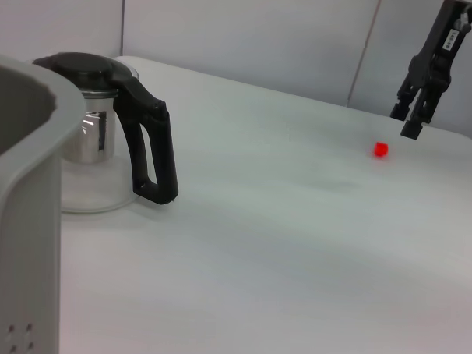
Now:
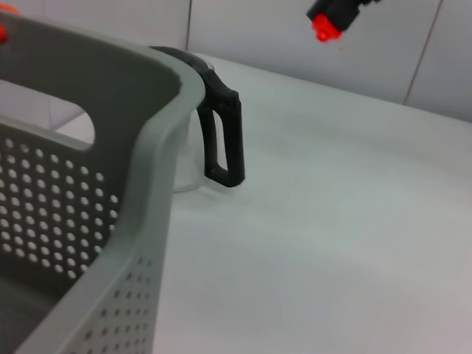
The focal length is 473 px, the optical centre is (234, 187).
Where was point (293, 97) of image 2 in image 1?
[234, 101]
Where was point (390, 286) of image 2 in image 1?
[333, 304]
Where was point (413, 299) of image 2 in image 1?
[356, 317]
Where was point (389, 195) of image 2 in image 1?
[331, 203]
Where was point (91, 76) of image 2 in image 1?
out of view
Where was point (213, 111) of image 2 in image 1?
[139, 123]
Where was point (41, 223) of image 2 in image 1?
out of view
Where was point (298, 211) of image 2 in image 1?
[237, 226]
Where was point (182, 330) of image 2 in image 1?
out of view
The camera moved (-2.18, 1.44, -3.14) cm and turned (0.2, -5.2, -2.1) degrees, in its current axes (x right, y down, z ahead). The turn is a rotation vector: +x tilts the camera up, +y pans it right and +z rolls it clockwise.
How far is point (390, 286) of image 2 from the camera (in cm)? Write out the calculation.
Match in image 1: (333, 304)
Lens distortion: small
Without the rotation = (333, 304) rotated by (-0.2, 5.2, 2.1) degrees = (374, 313)
Shift in y = 313 - 286 = 27 px
Pixels from centre = 313 - 187 = 126 px
Depth = (focal length · move down - pixels from centre · move ahead) / shift = (473 · 1.44 - 126 · (-3.14)) / 27 = (681.12 - (-395.64)) / 27 = 1076.76 / 27 = 39.9 cm
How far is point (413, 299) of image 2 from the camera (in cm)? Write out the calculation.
Match in image 1: (356, 317)
Lens distortion: small
Without the rotation = (356, 317) rotated by (-0.2, 5.2, 2.1) degrees = (398, 328)
Shift in y = 328 - 299 = 29 px
Pixels from centre = 328 - 187 = 141 px
Depth = (focal length · move down - pixels from centre · move ahead) / shift = (473 · 1.44 - 141 · (-3.14)) / 29 = (681.12 - (-442.74)) / 29 = 1123.86 / 29 = 38.8 cm
